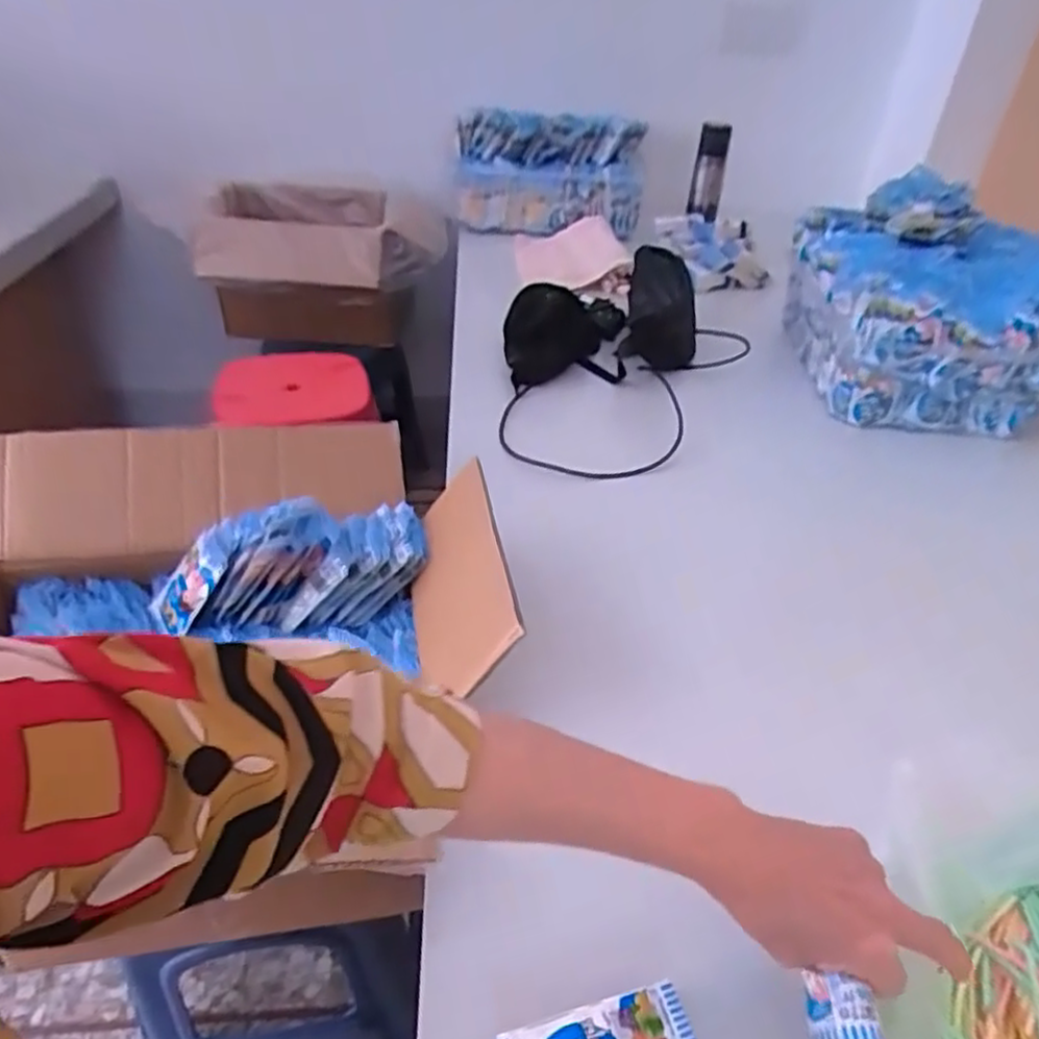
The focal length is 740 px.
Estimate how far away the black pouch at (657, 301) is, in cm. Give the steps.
Edges: (672, 252), (652, 370)
Real span ≈ 18.9 cm
Apparent span = √((672 − 652)² + (370 − 252)²) = 120 px
Depth = focal length × real span ÷ apparent span = 740 × 18.9 ÷ 120 = 116.5 cm
